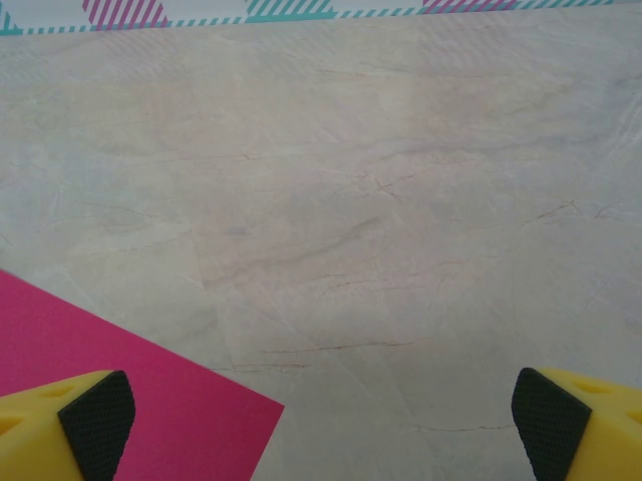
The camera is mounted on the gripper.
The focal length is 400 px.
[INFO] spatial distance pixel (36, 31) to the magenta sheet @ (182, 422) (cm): 47.5
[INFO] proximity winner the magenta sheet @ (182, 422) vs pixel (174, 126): magenta sheet @ (182, 422)
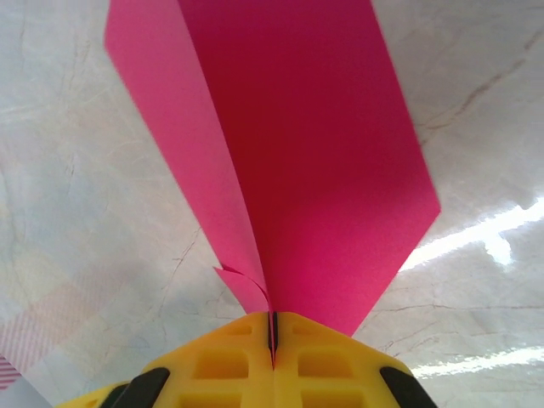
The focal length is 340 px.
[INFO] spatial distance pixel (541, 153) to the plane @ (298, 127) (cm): 6.5
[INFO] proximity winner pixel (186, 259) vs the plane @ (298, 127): plane @ (298, 127)
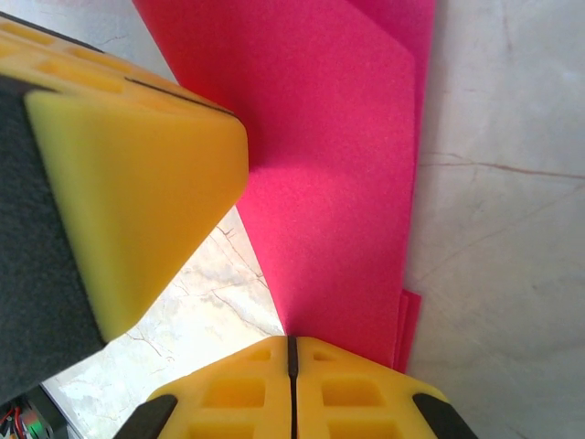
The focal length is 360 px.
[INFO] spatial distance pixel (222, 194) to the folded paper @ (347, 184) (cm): 2.3
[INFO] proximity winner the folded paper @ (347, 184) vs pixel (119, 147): pixel (119, 147)
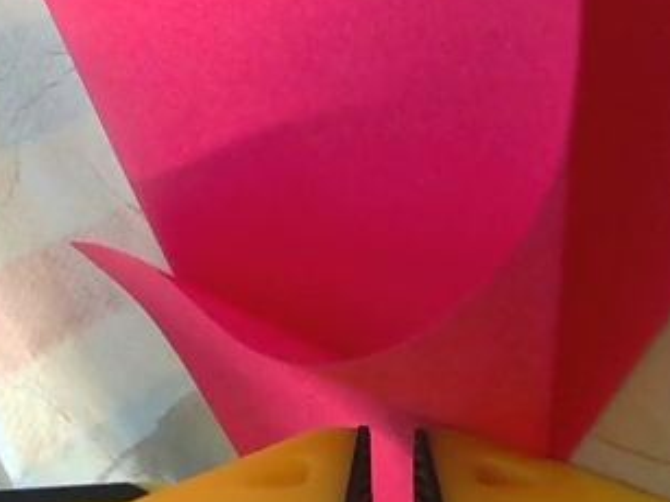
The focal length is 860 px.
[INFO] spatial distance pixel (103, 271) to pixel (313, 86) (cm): 8.3
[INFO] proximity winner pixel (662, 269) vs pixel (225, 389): pixel (662, 269)
